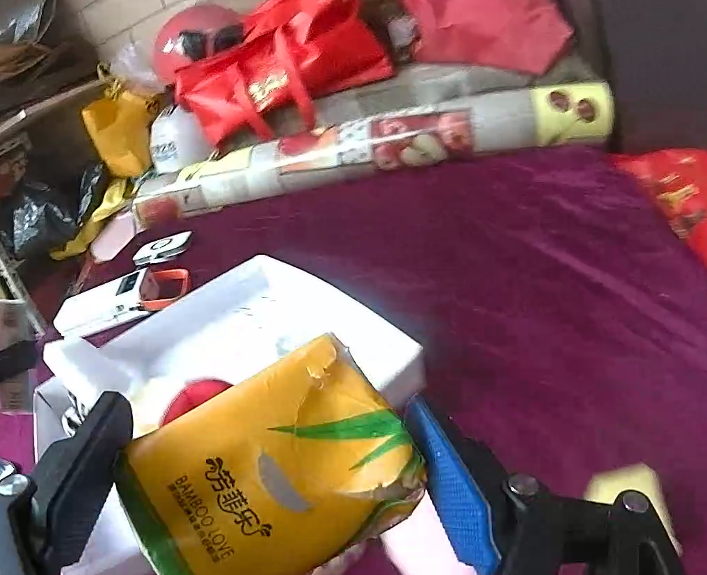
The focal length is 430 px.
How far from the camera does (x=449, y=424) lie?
100mm

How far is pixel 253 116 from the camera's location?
0.71 meters

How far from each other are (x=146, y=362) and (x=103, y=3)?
1.11 m

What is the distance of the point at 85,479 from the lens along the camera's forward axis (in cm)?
6.9

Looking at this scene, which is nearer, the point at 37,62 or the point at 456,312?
the point at 456,312

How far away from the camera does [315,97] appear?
0.71m

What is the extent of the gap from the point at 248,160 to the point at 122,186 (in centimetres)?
47.9

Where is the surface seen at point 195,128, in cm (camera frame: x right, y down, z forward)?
(-33.8, -35.6, 85.1)

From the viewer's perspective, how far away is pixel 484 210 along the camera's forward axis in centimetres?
50.0

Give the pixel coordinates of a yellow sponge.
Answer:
(620, 487)

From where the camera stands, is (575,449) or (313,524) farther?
(575,449)

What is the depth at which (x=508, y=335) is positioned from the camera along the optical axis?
1.102 feet

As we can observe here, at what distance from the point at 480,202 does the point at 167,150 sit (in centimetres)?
72.2

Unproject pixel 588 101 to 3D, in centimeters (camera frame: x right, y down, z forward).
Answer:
(37.3, -27.2, 53.7)

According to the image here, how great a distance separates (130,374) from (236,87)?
55.7 centimetres

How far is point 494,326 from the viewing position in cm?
34.8

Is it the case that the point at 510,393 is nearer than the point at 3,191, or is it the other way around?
the point at 510,393

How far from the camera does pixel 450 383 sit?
1.028ft
